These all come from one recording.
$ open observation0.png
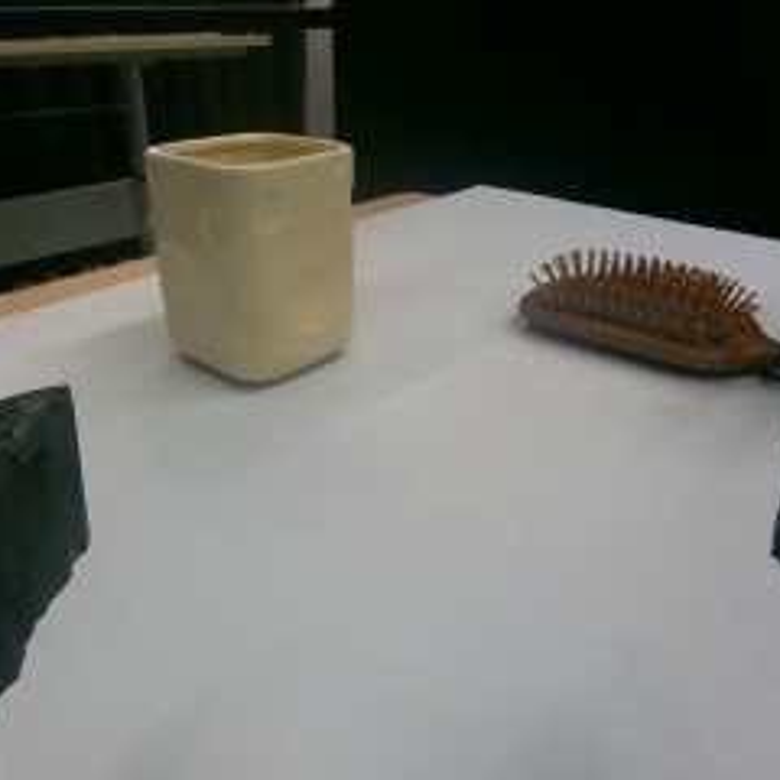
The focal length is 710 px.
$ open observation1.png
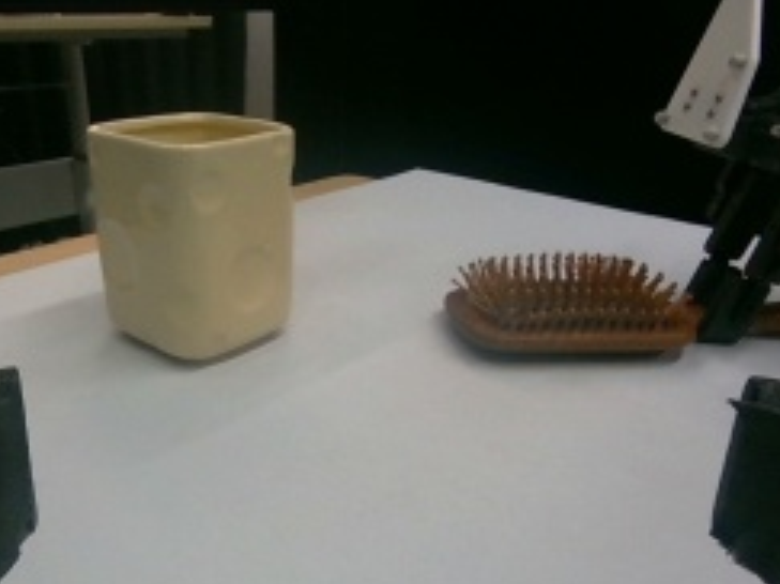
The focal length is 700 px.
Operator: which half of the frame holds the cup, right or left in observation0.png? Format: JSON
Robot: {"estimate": "left"}
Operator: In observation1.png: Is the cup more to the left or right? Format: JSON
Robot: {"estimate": "left"}
